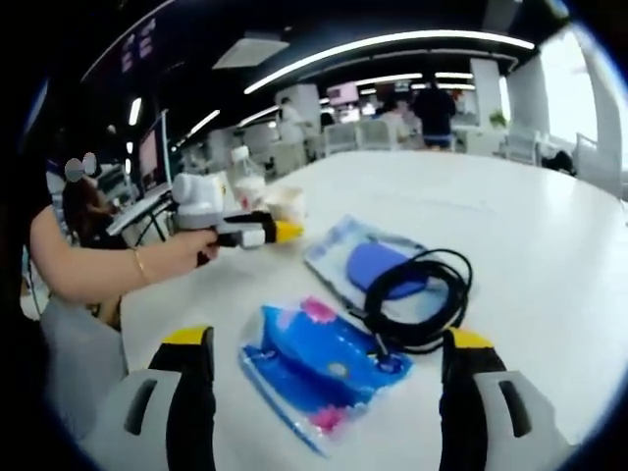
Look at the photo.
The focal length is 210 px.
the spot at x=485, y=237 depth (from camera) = 252 mm
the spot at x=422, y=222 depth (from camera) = 328 mm
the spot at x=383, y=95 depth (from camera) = 2505 mm
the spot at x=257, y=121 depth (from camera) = 4537 mm
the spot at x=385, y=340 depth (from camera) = 152 mm
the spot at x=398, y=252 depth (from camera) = 256 mm
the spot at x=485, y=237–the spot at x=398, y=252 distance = 153 mm
